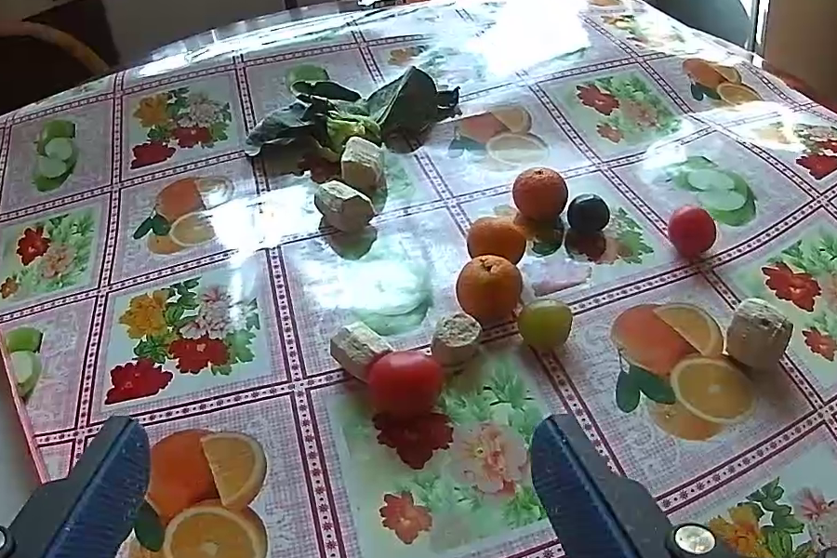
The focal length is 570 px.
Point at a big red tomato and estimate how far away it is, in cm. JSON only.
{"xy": [405, 382], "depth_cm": 25.4}
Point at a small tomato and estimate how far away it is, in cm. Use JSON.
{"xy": [691, 229], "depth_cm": 29.6}
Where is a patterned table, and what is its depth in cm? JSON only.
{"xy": [275, 311], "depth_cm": 33.5}
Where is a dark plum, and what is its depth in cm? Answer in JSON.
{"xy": [589, 215], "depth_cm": 33.2}
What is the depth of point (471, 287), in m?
0.293
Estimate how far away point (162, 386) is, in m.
0.303
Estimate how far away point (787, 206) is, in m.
0.305
